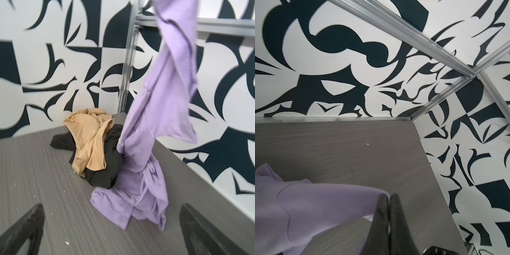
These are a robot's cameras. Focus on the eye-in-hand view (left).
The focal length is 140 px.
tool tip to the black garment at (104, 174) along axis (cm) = 20.1
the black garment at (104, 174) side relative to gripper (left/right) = left
